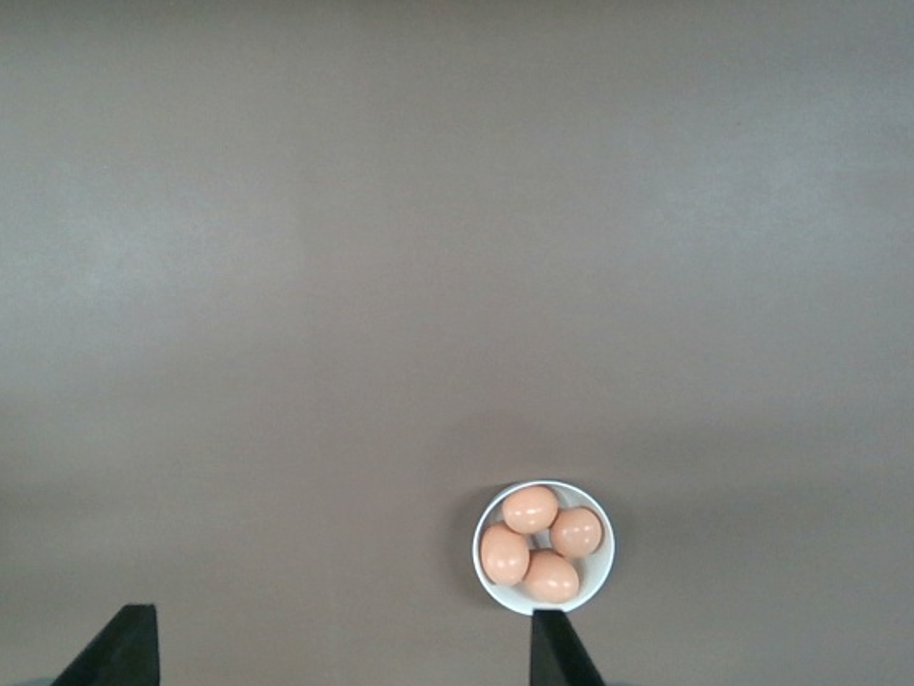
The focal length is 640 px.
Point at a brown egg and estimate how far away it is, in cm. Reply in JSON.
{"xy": [549, 581], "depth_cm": 52.2}
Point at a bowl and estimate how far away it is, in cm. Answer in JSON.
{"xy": [594, 568], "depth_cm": 54.4}
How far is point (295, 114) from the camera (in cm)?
53.6
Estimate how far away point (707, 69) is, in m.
0.524
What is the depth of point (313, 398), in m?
0.566
